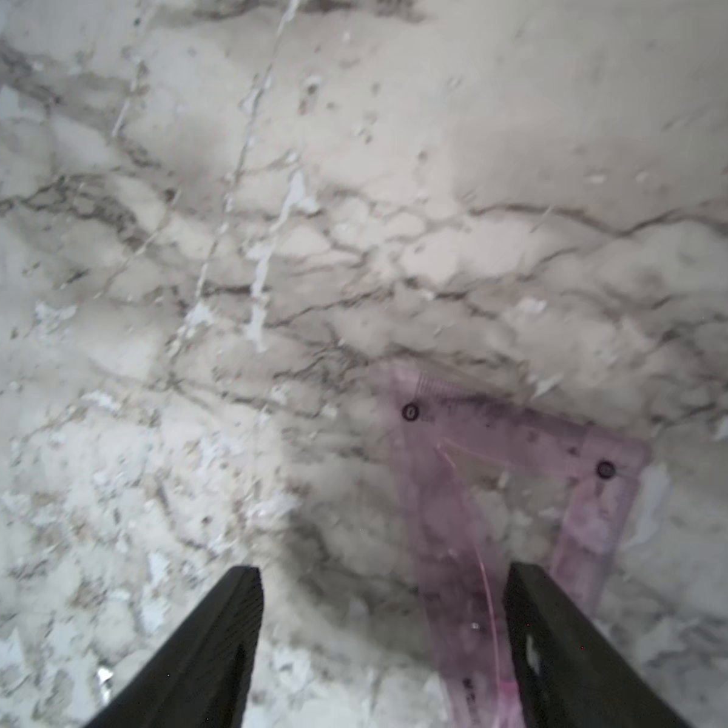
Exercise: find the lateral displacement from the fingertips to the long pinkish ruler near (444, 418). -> Right by 1.7 cm
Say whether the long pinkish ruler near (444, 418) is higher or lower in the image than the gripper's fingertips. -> Higher
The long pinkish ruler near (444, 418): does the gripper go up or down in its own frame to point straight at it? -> Up
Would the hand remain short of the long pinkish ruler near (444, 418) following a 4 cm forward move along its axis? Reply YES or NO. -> NO
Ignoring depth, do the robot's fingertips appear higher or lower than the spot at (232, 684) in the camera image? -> Higher
